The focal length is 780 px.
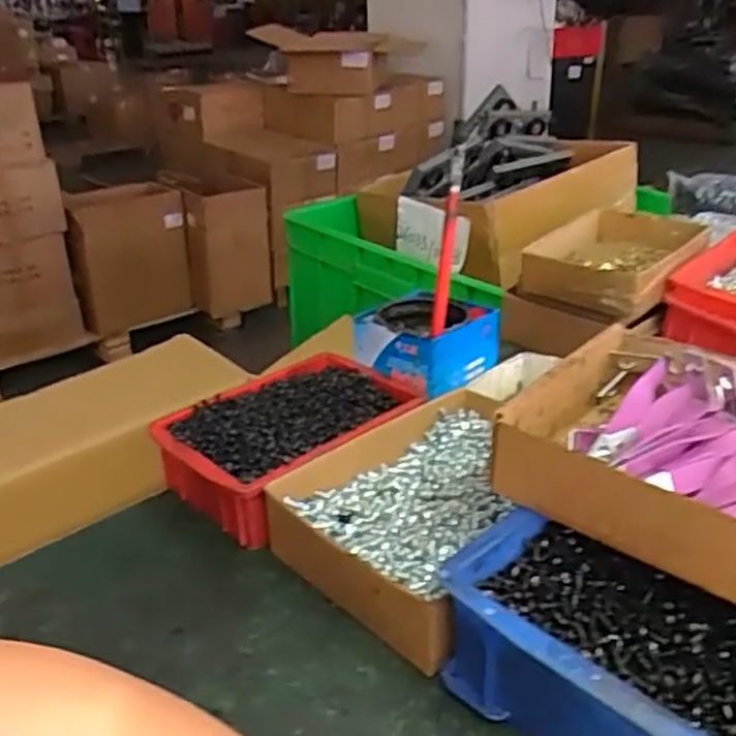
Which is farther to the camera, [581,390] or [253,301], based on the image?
[253,301]

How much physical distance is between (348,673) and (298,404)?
9.02 inches

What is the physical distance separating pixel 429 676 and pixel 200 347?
30.98 inches

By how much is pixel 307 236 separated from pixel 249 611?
77.7cm

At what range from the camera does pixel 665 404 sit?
508 mm

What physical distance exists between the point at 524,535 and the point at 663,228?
54.3 cm

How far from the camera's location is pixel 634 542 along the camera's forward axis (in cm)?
42.3

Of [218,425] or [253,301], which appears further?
[253,301]

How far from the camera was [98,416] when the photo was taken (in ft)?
3.535

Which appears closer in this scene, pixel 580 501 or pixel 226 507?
pixel 580 501

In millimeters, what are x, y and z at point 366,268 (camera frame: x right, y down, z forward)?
(-2, -143, 1124)

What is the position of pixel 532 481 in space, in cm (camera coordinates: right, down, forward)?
(9.6, 6.6, 45.4)

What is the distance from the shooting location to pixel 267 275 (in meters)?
2.796

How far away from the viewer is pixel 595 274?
753mm

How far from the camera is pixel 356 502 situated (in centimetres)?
57.1

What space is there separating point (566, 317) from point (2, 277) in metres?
2.189

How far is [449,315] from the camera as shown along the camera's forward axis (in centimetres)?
73.0

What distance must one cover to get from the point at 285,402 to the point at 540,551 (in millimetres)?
255

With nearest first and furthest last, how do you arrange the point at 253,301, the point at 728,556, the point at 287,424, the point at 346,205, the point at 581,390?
the point at 728,556 < the point at 581,390 < the point at 287,424 < the point at 346,205 < the point at 253,301

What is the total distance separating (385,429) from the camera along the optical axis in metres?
0.615

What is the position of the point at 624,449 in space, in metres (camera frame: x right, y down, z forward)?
(0.159, 0.050, 0.483)

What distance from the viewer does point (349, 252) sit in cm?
114.0

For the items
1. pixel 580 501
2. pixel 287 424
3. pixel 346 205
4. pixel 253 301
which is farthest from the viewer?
pixel 253 301
